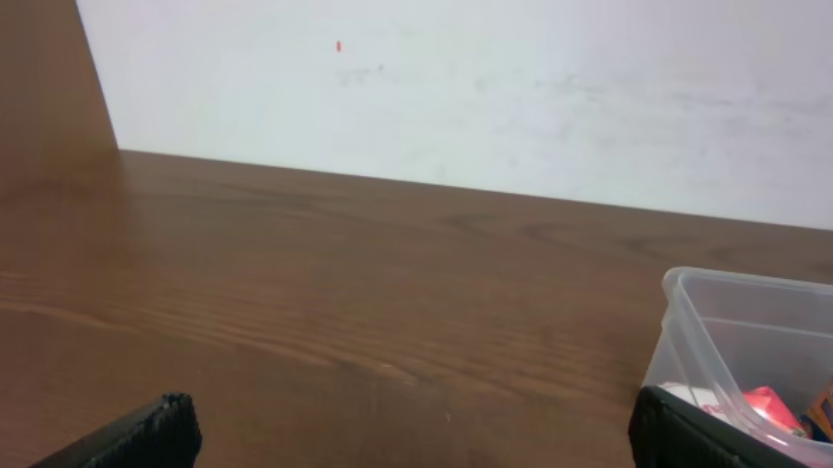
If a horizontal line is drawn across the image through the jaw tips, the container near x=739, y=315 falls above it.
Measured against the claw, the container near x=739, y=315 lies right.
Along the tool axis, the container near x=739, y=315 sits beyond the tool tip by 18.0 cm.
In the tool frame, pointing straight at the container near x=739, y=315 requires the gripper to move down.
